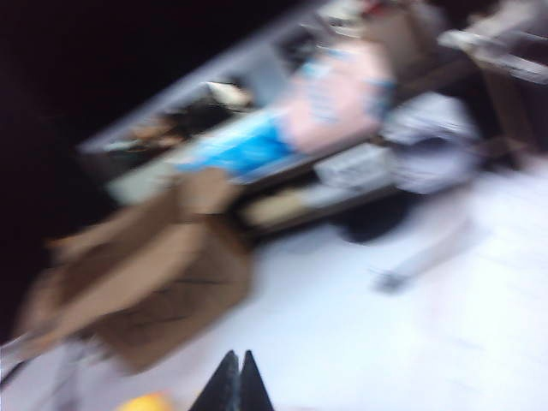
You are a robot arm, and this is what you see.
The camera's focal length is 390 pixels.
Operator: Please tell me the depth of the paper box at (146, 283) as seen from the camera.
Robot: 37.5 cm
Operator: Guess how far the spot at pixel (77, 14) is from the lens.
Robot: 54.0 cm
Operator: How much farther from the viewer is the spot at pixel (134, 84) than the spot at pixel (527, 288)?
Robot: 27.2 cm
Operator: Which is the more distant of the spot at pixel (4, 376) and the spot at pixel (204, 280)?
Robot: The spot at pixel (4, 376)
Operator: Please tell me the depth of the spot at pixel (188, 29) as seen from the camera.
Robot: 51.9 cm
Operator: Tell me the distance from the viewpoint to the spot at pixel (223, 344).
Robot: 44.1 cm
